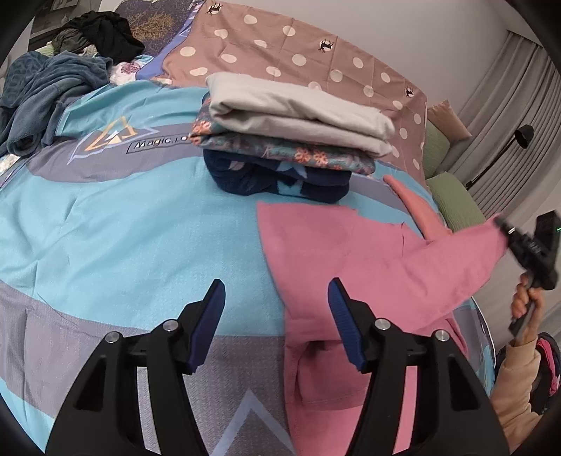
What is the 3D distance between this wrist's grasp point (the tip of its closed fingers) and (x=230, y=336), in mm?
77

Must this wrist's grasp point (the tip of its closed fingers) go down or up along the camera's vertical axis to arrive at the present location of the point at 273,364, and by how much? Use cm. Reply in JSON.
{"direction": "down", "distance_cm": 8.0}

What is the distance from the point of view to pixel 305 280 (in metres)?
0.22

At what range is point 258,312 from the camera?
185 mm

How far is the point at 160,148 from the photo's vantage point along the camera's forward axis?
321 mm

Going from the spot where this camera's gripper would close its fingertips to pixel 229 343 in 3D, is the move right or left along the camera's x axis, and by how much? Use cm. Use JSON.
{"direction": "left", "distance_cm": 4.0}

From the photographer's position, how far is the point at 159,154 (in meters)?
0.31

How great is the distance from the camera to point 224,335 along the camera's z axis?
0.16 meters

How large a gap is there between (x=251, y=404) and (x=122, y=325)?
0.465ft

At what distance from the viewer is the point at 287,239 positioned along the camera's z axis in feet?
0.79

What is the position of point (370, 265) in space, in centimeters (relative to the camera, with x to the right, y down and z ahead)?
(12.6, 5.1, 27.3)

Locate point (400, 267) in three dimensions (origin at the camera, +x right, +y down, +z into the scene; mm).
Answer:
(196, 63, 302)

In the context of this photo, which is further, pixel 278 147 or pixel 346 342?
pixel 278 147

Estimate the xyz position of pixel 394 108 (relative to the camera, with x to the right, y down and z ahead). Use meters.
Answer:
(0.641, -0.660, 0.922)

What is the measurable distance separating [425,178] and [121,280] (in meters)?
1.62

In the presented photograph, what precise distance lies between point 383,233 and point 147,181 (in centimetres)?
38.7

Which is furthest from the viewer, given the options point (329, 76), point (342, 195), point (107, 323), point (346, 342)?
point (329, 76)

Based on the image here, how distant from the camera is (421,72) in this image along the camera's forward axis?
2.874 feet

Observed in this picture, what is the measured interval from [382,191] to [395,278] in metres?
0.25

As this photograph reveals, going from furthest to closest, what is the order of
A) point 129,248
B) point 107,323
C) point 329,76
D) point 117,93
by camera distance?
point 329,76 → point 117,93 → point 129,248 → point 107,323

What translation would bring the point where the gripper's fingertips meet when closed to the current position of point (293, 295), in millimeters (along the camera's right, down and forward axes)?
(15, 30, 70)

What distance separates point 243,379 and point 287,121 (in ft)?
0.74

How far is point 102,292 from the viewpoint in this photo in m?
0.18

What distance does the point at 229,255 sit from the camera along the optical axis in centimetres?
21.5

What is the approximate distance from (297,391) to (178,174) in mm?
298

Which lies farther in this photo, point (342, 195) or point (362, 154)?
point (342, 195)

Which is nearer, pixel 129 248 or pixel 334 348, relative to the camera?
pixel 334 348
